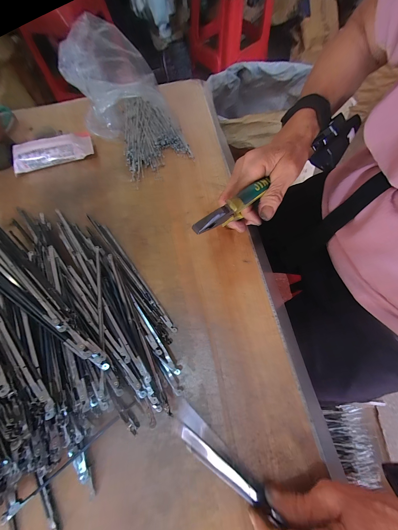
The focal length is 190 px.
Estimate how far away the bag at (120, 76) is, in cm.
31.5
